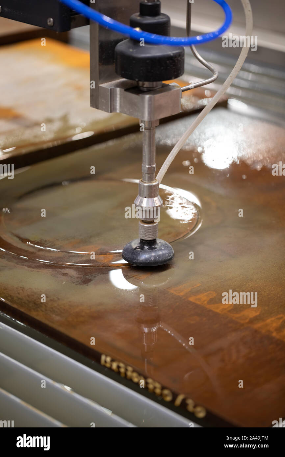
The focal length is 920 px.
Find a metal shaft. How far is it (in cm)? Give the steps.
Position in the image: (149, 151)
Endpoints: (148, 181), (149, 121)
Span in the image = √((149 − 148)² + (181 − 121)²) = 60 px
Real span ≈ 6.7 cm
Distance from the camera = focal length × real span / span in the image = 920 × 6.7 / 60 = 102.7 cm
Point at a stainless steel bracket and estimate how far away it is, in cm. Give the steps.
Position in the image: (140, 100)
Endpoints: (98, 96), (180, 104)
Span in the image = √((180 − 98)² + (104 − 96)²) = 82 px
Real span ≈ 8.8 cm
Distance from the camera = focal length × real span / span in the image = 920 × 8.8 / 82 = 98.7 cm
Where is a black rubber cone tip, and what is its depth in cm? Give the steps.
Position in the image: (147, 252)
Endpoints: (121, 252), (173, 252)
Span in the image = 173 − 121 = 52 px
Real span ≈ 6.1 cm
Distance from the camera = focal length × real span / span in the image = 920 × 6.1 / 52 = 107.9 cm
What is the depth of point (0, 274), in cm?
106.9
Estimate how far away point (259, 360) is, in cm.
92.5
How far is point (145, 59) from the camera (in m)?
0.950
